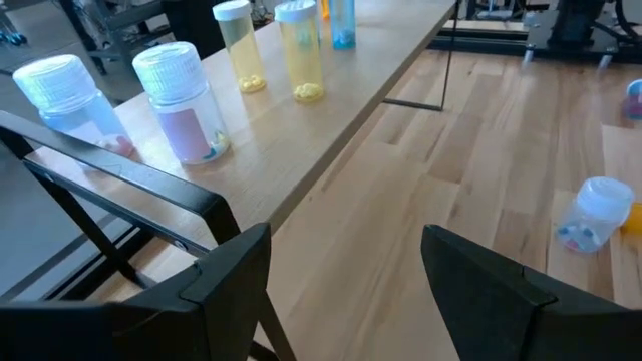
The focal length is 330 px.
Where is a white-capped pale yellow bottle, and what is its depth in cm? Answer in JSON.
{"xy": [293, 18], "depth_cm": 20.1}
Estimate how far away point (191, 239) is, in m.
0.15
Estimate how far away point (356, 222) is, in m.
0.34
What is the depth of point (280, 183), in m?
0.17
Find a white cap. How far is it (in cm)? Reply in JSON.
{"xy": [168, 66], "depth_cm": 16.4}
